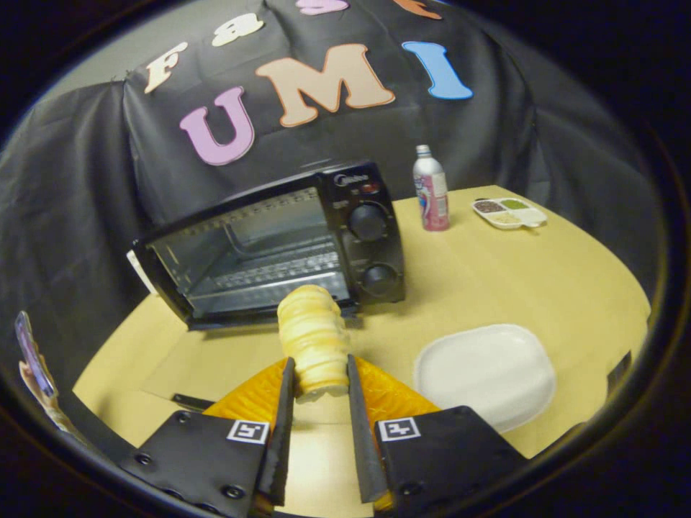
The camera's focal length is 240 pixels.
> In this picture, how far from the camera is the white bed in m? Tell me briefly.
There isn't a white bed in this view.
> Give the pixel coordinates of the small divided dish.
508,214
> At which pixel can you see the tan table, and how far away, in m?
490,280, 0.294 m
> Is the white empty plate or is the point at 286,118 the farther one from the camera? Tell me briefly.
The point at 286,118 lies farther out.
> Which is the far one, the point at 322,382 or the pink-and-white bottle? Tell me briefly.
the pink-and-white bottle
